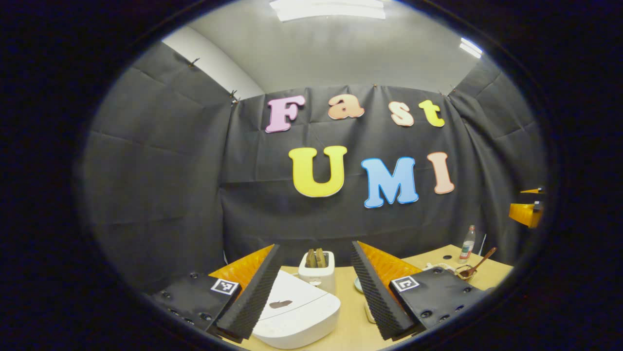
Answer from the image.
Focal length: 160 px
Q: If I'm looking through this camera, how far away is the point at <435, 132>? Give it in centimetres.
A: 84.8 centimetres
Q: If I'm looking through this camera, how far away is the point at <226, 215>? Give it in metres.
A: 0.944 metres
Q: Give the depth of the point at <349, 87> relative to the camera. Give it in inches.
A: 41.6 inches
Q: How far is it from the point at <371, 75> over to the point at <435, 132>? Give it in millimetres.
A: 2133 millimetres
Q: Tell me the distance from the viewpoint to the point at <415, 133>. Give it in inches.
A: 35.0 inches
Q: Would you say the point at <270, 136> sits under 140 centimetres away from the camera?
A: yes
